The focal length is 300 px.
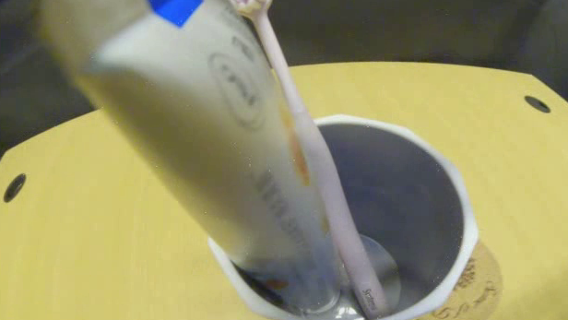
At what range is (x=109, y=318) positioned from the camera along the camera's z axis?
6.94 inches

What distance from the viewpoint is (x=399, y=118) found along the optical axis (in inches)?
13.00

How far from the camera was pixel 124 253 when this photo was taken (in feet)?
0.732

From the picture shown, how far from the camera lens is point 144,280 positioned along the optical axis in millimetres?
202

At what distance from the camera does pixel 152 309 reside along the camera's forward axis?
0.183 metres

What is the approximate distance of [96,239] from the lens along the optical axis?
237 millimetres

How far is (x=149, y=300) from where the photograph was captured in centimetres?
18.9
